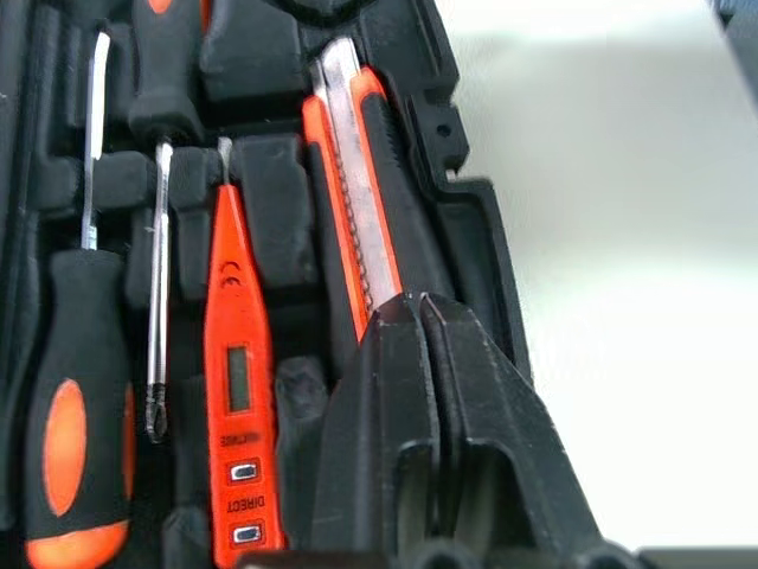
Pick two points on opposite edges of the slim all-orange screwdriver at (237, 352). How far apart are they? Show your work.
Real span ≈ 1.7 cm
Opposite edges: (205, 354), (271, 351)
Span in the image = √((271 − 205)² + (354 − 351)²) = 66 px
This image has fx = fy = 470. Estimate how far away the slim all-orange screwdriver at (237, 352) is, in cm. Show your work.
Depth = focal length × real span ÷ span in the image = 470 × 1.7 ÷ 66 = 12.1 cm
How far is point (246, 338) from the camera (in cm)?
12.5
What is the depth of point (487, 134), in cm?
17.1
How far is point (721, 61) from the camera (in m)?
0.191
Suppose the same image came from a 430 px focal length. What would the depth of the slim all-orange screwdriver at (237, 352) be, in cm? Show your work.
Depth = focal length × real span ÷ span in the image = 430 × 1.7 ÷ 66 = 11.1 cm
